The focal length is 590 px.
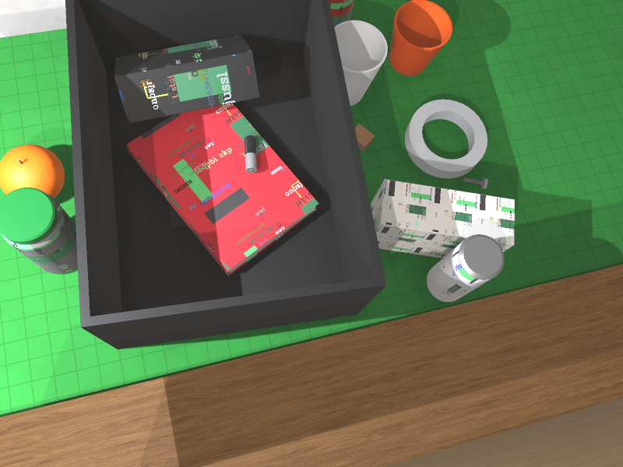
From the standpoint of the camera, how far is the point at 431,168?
0.82 m

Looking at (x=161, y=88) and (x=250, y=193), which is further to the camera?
(x=250, y=193)

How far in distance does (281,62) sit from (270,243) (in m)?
0.28

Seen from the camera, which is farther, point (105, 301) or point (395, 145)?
point (395, 145)

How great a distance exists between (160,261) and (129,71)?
0.777 ft

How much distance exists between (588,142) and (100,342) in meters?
0.74

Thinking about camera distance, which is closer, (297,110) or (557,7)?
(297,110)

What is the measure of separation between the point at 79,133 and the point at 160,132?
17.2 centimetres

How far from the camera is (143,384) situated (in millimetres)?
1584

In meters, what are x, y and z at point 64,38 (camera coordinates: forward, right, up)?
(0.843, -0.352, 0.278)

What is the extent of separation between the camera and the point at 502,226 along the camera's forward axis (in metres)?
0.72

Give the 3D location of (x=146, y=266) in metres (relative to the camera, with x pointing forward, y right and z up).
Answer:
(0.751, -0.209, -0.042)

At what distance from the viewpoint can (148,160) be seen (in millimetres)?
769

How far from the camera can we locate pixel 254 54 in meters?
0.85

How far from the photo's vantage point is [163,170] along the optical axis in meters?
0.77

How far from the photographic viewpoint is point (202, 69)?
71.9 cm

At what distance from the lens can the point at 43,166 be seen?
71.4 cm
